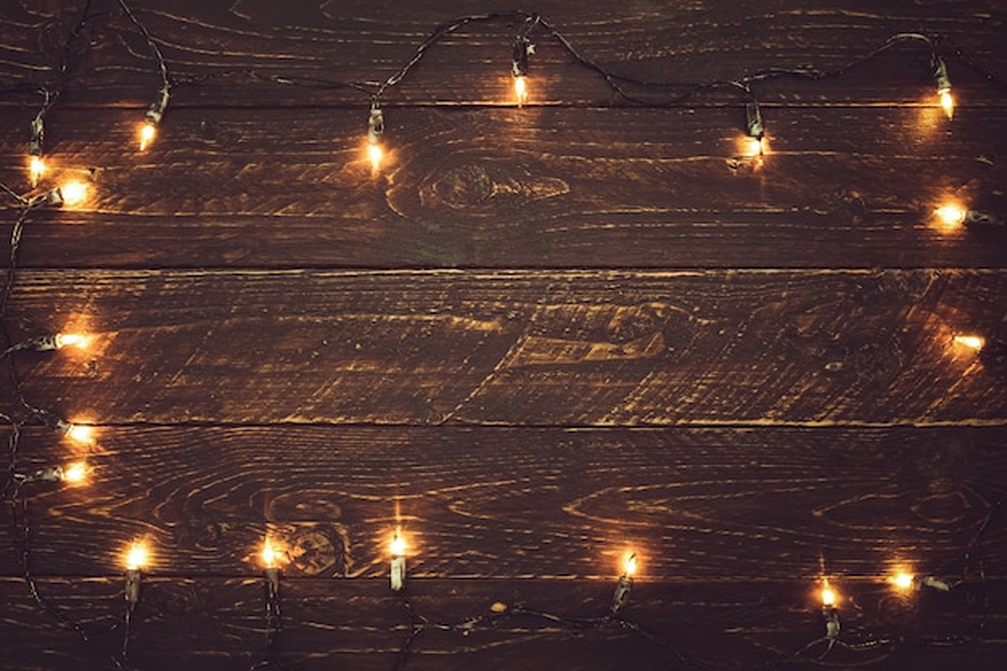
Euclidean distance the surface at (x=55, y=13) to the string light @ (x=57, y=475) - 12.2 inches
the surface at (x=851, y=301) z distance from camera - 32.1 inches
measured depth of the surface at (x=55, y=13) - 32.7 inches
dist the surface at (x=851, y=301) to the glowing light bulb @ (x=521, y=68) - 10.5 inches
